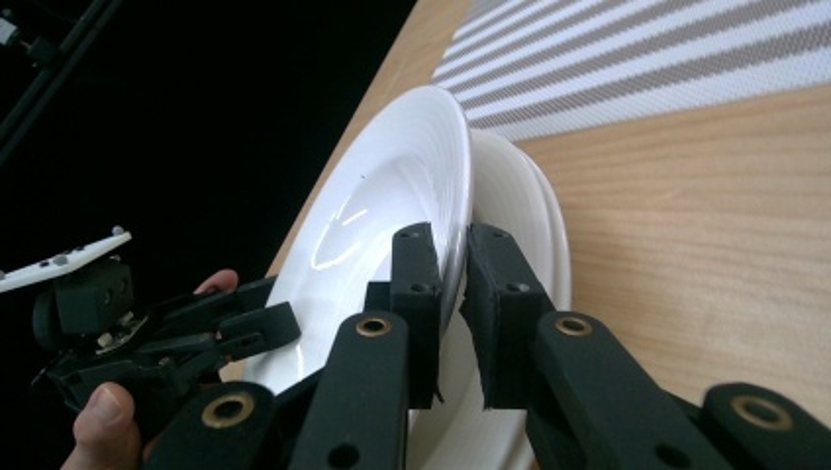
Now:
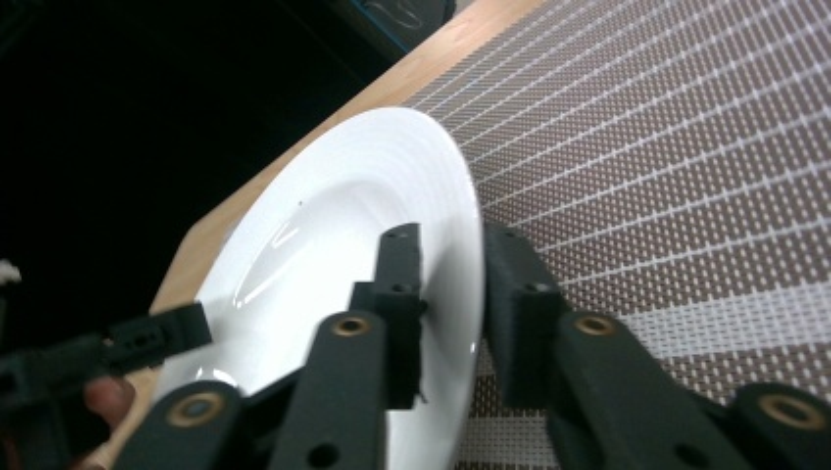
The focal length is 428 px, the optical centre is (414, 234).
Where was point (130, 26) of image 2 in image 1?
out of view
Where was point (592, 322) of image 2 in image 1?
on the gripper
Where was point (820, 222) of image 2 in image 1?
out of view
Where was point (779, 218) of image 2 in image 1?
out of view
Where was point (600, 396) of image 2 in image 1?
on the gripper
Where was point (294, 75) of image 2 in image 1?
out of view
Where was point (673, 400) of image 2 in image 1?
on the gripper
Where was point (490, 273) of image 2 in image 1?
on the gripper
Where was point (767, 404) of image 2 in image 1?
on the gripper
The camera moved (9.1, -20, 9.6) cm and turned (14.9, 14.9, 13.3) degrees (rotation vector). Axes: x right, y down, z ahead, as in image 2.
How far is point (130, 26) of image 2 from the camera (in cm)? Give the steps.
Match in image 1: out of view, so can't triangulate
Depth ≈ 105.1 cm
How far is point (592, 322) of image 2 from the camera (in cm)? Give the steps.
Match in image 1: it moves with the camera, so can't triangulate
Depth ≈ 7.0 cm
